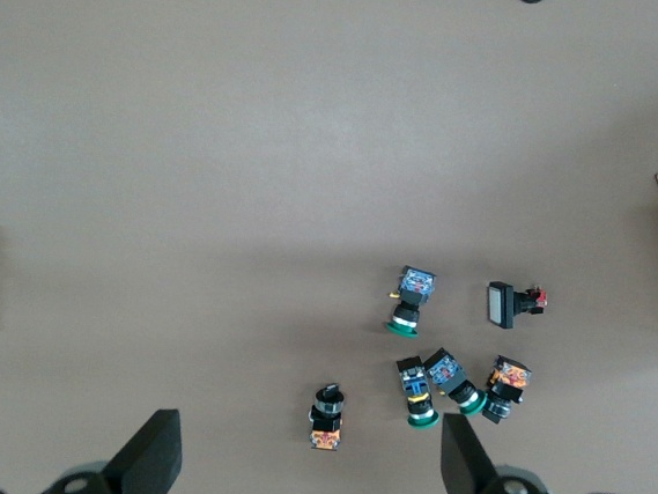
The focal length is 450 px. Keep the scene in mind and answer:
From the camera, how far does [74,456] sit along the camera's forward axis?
581mm

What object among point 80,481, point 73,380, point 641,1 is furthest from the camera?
point 73,380

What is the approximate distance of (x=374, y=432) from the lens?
561mm

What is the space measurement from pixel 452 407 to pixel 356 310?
0.573ft

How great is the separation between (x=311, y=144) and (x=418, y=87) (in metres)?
0.14

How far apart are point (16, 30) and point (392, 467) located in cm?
68.4

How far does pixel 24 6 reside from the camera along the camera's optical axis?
0.52 metres

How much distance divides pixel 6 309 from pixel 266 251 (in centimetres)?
33.2

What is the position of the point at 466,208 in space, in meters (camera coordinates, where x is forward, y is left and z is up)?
(0.522, -0.162, 0.045)

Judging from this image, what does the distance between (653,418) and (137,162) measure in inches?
28.01

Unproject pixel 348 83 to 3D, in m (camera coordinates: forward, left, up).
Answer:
(0.510, -0.023, 0.184)

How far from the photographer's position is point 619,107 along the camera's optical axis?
1.641 ft

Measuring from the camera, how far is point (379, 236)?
0.53 m

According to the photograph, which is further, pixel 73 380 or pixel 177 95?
pixel 73 380

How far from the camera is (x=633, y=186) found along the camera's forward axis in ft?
1.67

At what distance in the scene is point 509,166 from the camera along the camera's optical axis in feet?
1.69

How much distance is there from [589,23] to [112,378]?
703 mm

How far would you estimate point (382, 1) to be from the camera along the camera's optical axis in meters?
0.50

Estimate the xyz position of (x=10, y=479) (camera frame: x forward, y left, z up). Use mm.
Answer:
(588, 416, -304)

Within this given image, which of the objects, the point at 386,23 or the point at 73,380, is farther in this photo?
the point at 73,380

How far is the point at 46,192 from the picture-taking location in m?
0.54

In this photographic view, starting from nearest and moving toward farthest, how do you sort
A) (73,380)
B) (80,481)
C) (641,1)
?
1. (80,481)
2. (641,1)
3. (73,380)
